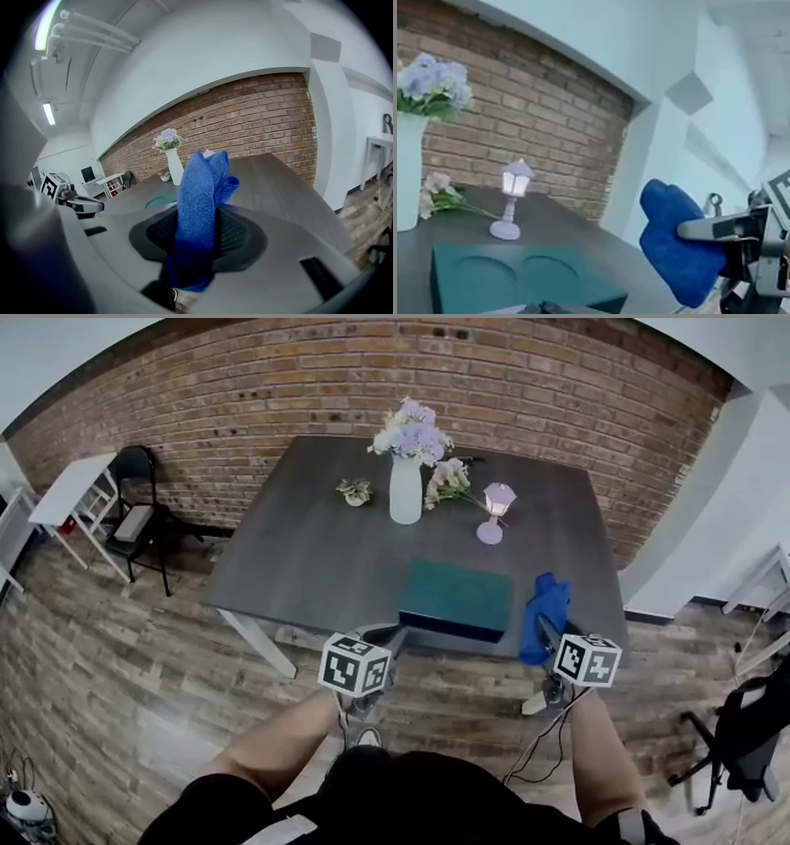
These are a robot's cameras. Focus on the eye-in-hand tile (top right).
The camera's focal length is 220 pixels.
Distance between the spot at pixel (647, 24) and the box @ (520, 278) please
(in centimeters) Roughly is fine. Reply in plain English.
Answer: 145 centimetres
Is the box @ (520, 278) out past 30 centimetres from the camera?
Answer: no
Estimate the distance between the camera and the spot at pixel (650, 96). (in centimeters) Roughly is fine. Reply in plain English.
Answer: Its depth is about 137 centimetres.
Depth to the spot at pixel (719, 67), please. (in centimeters) Roughly is fine. Reply in plain English.
Answer: 154 centimetres from the camera.
Say the depth of the spot at pixel (508, 125). (in centimeters) Roughly is fine. Reply in plain English.
Answer: I'd estimate 91 centimetres.
